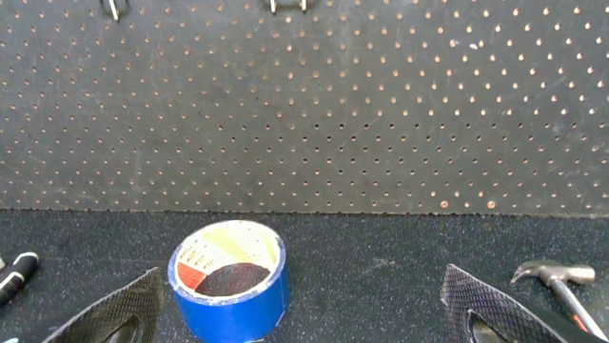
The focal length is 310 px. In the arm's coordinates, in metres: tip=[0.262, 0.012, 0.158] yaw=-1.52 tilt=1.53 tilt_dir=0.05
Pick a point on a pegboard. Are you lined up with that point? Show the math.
Pegboard: pixel (413, 106)
Spot straight below the gripper: below the image
Error right in the image ≈ 0.106 m
Error up in the image ≈ 0.238 m
Image right, in the arm's axes = (cos(yaw), sin(yaw)) = (cos(-1.52), sin(-1.52)) = (0.051, -0.999)
Image up, in the arm's axes = (-sin(yaw), cos(yaw)) = (0.999, 0.051)
Move = error right × image right + error up × image up = 0.106 × (0.051, -0.999) + 0.238 × (0.999, 0.051) = (0.243, -0.094) m
New position = tip + move = (0.262, 0.012) + (0.243, -0.094) = (0.505, -0.082) m
Distance to move = √(0.243² + (-0.094)²) = 0.261 m
Lined up (within 0.02 m)? 0.261 ≥ 0.02, so no
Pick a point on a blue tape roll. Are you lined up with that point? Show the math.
Blue tape roll: pixel (238, 318)
Spot straight below the gripper: below the image
Error right in the image ≈ -0.051 m
Error up in the image ≈ 0.067 m
Image right, in the arm's axes = (cos(yaw), sin(yaw)) = (cos(-1.52), sin(-1.52)) = (0.051, -0.999)
Image up, in the arm's axes = (-sin(yaw), cos(yaw)) = (0.999, 0.051)
Move = error right × image right + error up × image up = -0.051 × (0.051, -0.999) + 0.067 × (0.999, 0.051) = (0.064, 0.054) m
New position = tip + move = (0.262, 0.012) + (0.064, 0.054) = (0.326, 0.066) m
Distance to move = √(0.064² + 0.054²) = 0.084 m
Lined up (within 0.02 m)? 0.084 ≥ 0.02, so no
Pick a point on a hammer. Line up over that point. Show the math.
Hammer: pixel (555, 272)
Spot straight below the gripper: below the image
Error right in the image ≈ 0.206 m
Error up in the image ≈ 0.117 m
Image right, in the arm's axes = (cos(yaw), sin(yaw)) = (cos(-1.52), sin(-1.52)) = (0.051, -0.999)
Image up, in the arm's axes = (-sin(yaw), cos(yaw)) = (0.999, 0.051)
Move = error right × image right + error up × image up = 0.206 × (0.051, -0.999) + 0.117 × (0.999, 0.051) = (0.127, -0.200) m
New position = tip + move = (0.262, 0.012) + (0.127, -0.200) = (0.389, -0.188) m
Distance to move = √(0.127² + (-0.200)²) = 0.237 m
Lined up before moving (within 0.02 m)? 0.237 ≥ 0.02, so no
